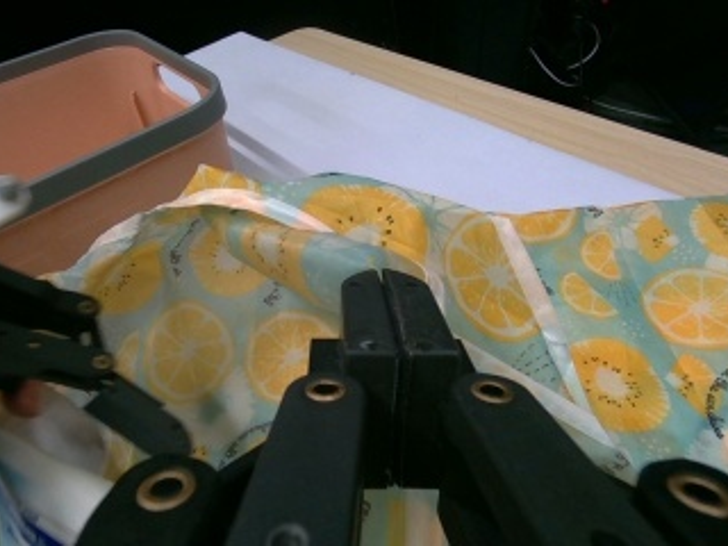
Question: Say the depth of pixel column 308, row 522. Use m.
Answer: 0.049 metres

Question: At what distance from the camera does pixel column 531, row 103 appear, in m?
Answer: 0.453 metres

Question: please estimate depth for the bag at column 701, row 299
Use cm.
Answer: 24.1 centimetres

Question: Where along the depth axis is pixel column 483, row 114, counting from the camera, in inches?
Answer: 17.2 inches

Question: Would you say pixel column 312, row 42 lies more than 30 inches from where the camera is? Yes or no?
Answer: no

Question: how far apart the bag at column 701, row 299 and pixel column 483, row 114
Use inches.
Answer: 10.0 inches

